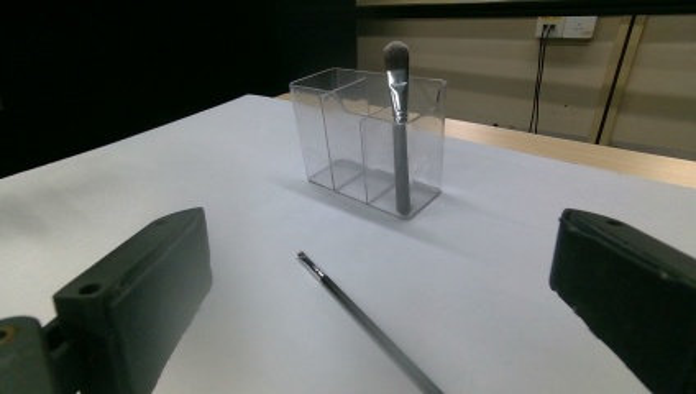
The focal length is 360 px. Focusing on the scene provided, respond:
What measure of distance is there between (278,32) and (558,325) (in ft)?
3.623

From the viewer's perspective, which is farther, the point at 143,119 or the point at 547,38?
the point at 547,38

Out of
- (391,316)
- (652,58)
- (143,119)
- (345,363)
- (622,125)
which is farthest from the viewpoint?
(622,125)

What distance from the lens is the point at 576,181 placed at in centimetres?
31.5

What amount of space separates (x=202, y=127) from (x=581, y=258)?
56.2 centimetres

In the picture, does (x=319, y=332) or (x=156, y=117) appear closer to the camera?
(x=319, y=332)

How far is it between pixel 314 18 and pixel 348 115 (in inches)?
41.52

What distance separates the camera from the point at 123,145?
51.7 centimetres

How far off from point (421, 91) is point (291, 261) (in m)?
0.170

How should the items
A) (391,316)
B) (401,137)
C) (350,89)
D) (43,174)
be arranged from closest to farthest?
(391,316) → (401,137) → (350,89) → (43,174)

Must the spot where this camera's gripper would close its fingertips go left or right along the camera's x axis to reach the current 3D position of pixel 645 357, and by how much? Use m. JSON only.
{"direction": "right", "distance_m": 0.043}

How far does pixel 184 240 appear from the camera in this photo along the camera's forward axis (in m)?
0.075

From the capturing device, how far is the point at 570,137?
4.357 ft

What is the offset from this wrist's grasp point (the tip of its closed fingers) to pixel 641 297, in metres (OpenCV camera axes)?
(0.042, 0.011, -0.051)

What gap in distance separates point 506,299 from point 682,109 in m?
1.321

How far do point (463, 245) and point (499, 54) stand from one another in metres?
1.312

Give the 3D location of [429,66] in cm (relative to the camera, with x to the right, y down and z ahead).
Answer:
(35.3, -55.8, 153.4)

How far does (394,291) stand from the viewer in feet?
0.761

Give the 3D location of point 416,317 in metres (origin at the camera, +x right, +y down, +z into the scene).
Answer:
(0.041, 0.073, 0.213)

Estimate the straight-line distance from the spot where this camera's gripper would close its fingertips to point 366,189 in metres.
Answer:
0.197

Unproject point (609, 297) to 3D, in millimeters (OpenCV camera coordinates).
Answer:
(50, 19, 67)

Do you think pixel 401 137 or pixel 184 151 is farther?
pixel 184 151

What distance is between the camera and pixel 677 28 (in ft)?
3.348

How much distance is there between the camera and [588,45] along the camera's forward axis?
3.811ft

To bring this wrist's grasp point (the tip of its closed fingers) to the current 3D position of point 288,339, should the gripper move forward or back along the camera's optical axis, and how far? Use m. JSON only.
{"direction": "forward", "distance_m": 0.097}

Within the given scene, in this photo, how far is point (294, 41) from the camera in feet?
3.755

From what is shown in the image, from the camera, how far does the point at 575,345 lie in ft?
0.611
